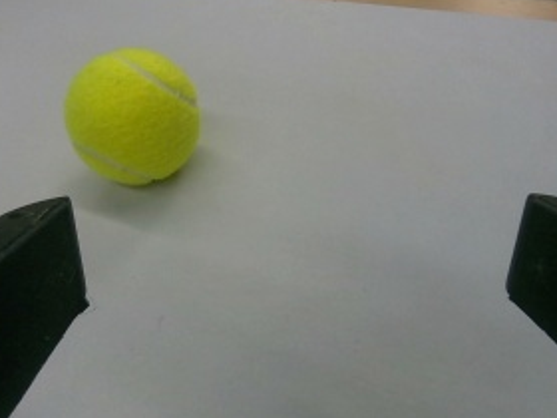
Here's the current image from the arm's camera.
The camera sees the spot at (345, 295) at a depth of 17.9cm.
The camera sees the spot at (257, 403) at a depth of 15.0cm.
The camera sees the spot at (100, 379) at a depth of 15.8cm.
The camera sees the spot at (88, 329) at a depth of 17.3cm.
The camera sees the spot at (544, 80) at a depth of 28.2cm.
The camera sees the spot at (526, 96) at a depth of 27.1cm.
